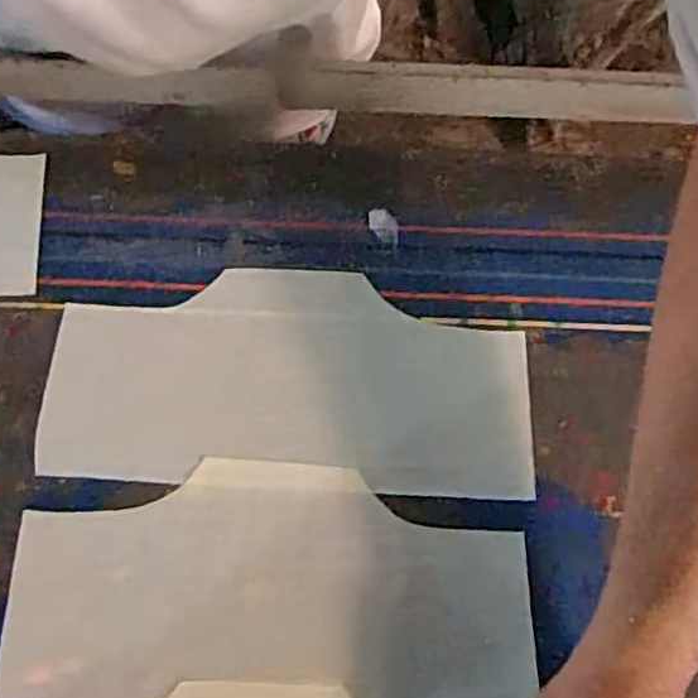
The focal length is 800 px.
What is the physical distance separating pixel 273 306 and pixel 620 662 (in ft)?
0.871

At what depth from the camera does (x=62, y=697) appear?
0.425 m

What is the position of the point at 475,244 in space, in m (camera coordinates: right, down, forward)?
(0.081, -0.069, 0.524)

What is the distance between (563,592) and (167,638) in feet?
0.719

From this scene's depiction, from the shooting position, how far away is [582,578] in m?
0.463

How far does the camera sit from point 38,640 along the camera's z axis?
0.432 meters

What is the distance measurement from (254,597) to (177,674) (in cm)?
5.6

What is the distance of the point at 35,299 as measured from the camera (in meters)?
0.484

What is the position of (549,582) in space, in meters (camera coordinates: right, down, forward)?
(0.110, 0.129, 0.462)

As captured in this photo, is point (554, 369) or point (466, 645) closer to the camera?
point (466, 645)

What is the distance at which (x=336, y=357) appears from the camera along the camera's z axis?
0.491 metres

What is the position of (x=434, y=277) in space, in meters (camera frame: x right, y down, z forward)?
(0.053, -0.047, 0.514)

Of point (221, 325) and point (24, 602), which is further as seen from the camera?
point (221, 325)

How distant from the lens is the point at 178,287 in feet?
1.652

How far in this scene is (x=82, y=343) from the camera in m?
0.479

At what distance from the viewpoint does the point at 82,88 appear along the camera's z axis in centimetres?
50.8

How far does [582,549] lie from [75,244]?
0.357 metres

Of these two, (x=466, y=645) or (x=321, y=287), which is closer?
(x=466, y=645)

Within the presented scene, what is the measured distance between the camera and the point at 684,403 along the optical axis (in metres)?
0.368

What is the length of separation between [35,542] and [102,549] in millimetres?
37

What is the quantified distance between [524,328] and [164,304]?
22.5 cm
